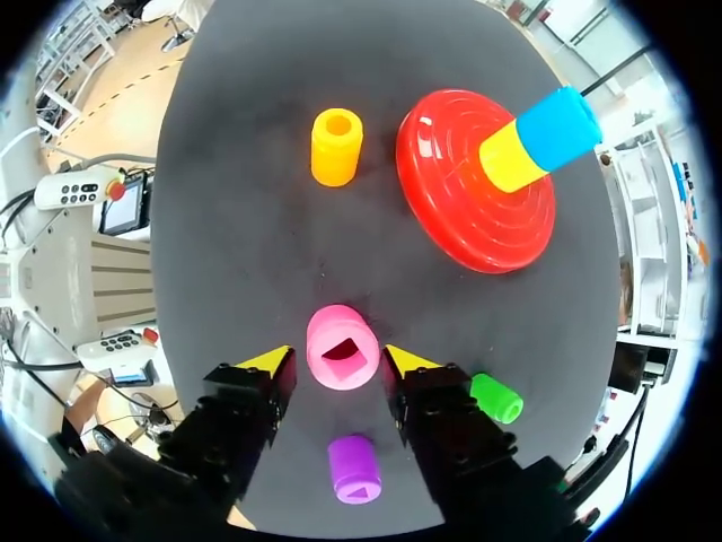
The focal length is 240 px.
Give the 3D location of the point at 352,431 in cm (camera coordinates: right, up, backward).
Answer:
(0.5, -13.5, -15.7)

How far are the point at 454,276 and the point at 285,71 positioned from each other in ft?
0.779

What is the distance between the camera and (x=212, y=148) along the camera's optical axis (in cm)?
15.7

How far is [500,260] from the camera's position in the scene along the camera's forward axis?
0.501 feet

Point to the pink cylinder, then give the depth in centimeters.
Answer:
(341, 347), 11.0 centimeters

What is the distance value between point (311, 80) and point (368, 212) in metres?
0.138

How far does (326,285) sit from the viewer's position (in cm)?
16.1

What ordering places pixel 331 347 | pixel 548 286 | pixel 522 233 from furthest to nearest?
1. pixel 548 286
2. pixel 522 233
3. pixel 331 347

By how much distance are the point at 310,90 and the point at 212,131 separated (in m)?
0.092

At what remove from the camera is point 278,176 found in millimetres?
161

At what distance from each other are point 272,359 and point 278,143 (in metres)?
0.152

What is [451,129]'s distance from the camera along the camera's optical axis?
5.99 inches

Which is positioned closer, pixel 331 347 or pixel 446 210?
pixel 331 347

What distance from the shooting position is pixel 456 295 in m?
0.171

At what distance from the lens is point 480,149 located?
15.2cm

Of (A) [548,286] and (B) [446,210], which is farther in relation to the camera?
(A) [548,286]

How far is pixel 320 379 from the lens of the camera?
0.105 m

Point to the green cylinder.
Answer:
[495, 398]

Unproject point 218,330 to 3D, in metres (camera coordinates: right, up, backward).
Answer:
(-0.094, -0.049, -0.152)
